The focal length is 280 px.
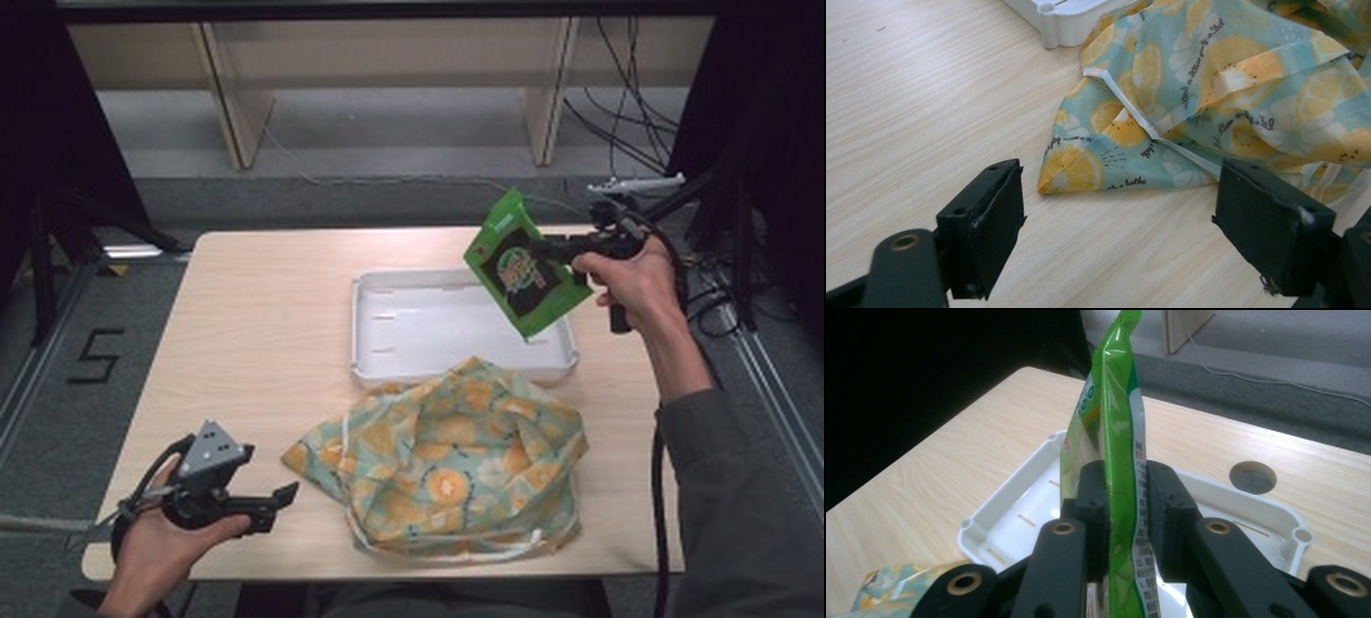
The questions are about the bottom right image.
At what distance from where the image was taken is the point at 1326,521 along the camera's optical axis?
10.87 inches

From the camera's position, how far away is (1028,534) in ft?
1.154

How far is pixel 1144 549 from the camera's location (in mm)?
87

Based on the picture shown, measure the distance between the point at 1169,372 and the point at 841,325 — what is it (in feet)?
4.637

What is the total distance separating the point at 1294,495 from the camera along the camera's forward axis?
0.301 meters

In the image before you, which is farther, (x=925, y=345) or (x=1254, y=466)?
(x=925, y=345)

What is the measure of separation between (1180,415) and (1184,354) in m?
1.445

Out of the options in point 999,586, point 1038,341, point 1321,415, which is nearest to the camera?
point 999,586

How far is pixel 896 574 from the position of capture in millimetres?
339

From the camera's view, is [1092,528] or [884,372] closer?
[1092,528]

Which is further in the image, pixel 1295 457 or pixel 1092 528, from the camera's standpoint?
pixel 1295 457

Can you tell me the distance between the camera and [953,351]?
3.320ft

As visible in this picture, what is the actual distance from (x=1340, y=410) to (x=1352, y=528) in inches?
47.12

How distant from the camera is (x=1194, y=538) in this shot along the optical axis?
70mm

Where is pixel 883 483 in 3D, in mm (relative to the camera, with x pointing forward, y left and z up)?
(501, 388, -36)

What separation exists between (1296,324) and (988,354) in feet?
5.539

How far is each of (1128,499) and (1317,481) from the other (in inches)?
12.57

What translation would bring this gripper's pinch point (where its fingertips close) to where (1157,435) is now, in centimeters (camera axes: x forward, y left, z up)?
(29.9, -7.8, 4.9)

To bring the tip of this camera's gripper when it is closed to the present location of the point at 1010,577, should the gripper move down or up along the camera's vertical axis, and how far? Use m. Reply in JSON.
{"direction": "down", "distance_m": 0.020}

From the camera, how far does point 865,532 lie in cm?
43.1

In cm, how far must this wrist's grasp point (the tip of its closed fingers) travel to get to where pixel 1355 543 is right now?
28.0

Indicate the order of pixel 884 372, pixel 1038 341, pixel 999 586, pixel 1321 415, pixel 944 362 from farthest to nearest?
1. pixel 1038 341
2. pixel 1321 415
3. pixel 944 362
4. pixel 884 372
5. pixel 999 586

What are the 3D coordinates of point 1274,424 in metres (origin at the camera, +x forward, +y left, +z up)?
(1.200, -0.760, 0.169)

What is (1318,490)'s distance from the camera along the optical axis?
29.8 centimetres

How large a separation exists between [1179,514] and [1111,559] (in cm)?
2.4

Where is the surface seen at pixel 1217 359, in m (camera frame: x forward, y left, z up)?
(1.571, -0.674, 0.592)

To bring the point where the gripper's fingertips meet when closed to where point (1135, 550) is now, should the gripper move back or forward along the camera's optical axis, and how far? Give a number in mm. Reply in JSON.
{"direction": "back", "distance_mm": 27}
